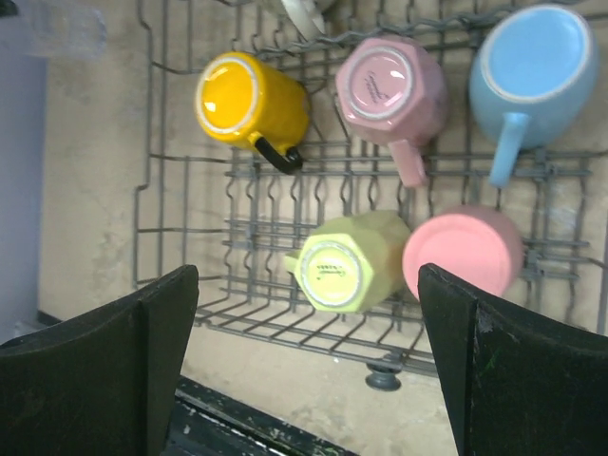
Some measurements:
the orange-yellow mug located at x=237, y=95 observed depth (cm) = 34
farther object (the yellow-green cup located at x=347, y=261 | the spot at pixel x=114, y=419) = yellow-green cup located at x=347, y=261
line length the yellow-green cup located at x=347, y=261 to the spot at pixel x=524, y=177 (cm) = 18
